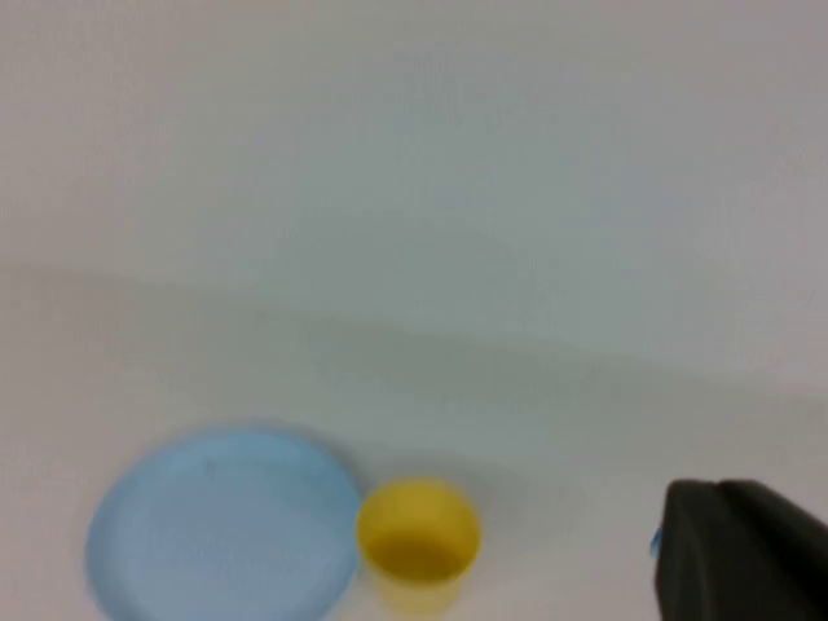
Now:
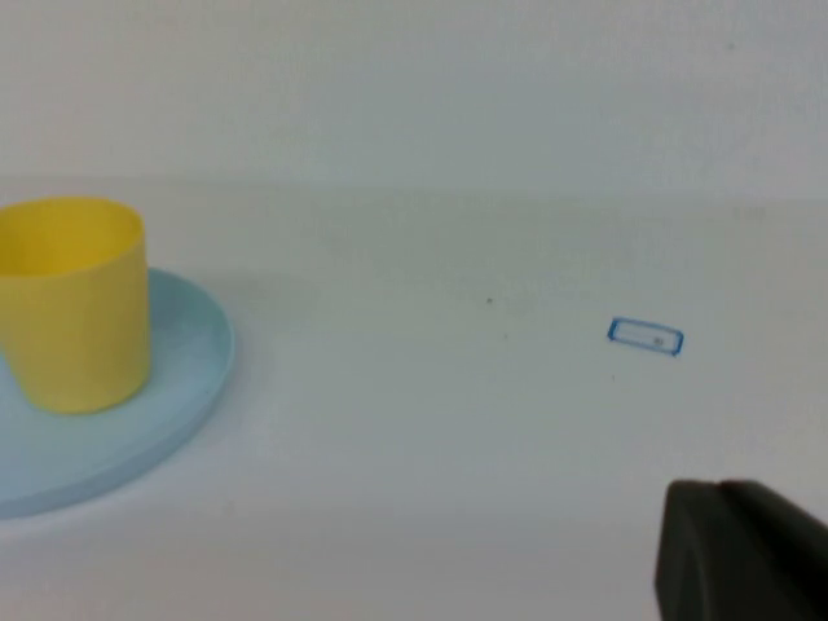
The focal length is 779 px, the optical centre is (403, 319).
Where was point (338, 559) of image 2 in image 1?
out of view
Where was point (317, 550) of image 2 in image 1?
out of view
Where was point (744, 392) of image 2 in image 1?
out of view
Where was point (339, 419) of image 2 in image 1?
out of view
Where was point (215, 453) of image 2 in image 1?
out of view
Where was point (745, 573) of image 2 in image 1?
on the gripper
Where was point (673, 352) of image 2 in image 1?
out of view
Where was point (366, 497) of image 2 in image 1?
out of view
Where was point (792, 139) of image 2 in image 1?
out of view
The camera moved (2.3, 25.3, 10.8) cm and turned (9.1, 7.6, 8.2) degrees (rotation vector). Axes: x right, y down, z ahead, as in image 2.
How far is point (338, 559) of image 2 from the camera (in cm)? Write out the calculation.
Match in image 1: out of view, so can't triangulate
Depth ≈ 29.2 cm
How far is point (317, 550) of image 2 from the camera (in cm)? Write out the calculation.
Match in image 1: out of view, so can't triangulate
Depth ≈ 29.4 cm
